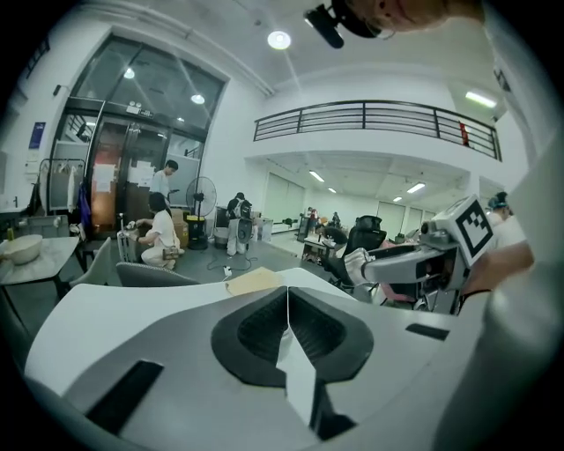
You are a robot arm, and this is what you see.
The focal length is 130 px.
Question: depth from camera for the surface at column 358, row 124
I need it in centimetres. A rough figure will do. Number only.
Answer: 200

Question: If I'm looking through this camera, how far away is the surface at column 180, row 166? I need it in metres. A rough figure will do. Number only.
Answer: 1.95

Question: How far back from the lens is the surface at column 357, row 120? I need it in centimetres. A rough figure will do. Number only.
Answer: 199

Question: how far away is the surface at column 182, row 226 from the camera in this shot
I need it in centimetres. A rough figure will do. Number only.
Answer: 187

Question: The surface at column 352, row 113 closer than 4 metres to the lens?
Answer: yes

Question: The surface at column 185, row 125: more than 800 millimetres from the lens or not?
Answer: yes

